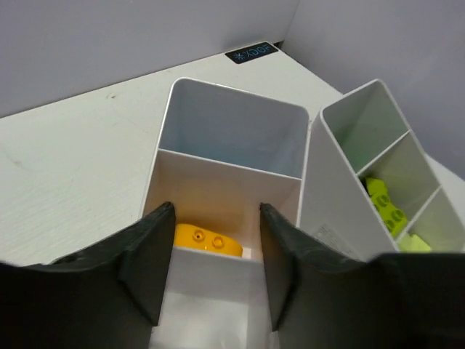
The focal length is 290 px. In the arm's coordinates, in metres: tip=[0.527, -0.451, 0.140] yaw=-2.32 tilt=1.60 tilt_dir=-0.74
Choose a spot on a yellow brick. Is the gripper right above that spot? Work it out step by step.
Yellow brick: at (207, 240)
Going straight down, the gripper lands at: (190, 288)
Gap right in the picture ≈ 0.006 m
Gap up in the picture ≈ 0.023 m
Picture right, in the arm's axes = (cos(yaw), sin(yaw)) = (cos(-2.32), sin(-2.32)) = (-0.681, -0.732)
Picture up, in the arm's axes = (-sin(yaw), cos(yaw)) = (0.732, -0.681)
Move = gap right * picture right + gap up * picture up = 0.006 * (-0.681, -0.732) + 0.023 * (0.732, -0.681) = (0.013, -0.020) m
Target = tip + move = (0.527, -0.451) + (0.013, -0.020) = (0.540, -0.471) m
Length of the move = sqrt(0.013^2 + (-0.020)^2) = 0.024 m
Lined up (within 0.02 m)? 0.024 >= 0.02, so no
